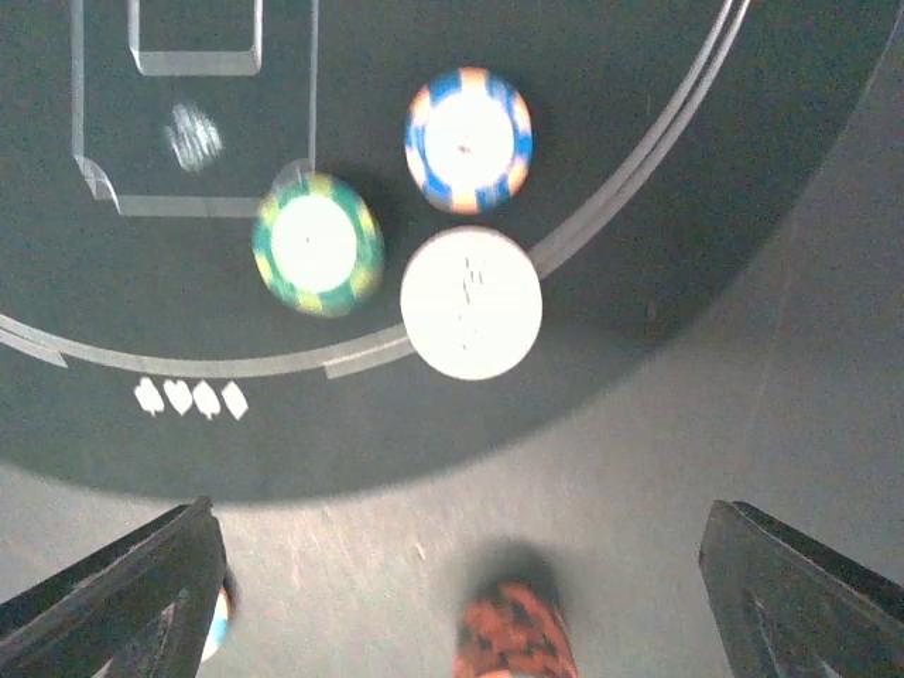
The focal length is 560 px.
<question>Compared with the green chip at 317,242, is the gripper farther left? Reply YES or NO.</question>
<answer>NO</answer>
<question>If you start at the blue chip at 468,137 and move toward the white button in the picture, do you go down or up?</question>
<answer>down</answer>
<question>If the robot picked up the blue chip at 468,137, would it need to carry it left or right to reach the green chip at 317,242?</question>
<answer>left</answer>
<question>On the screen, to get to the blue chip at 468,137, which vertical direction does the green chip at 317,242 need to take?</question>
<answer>up</answer>
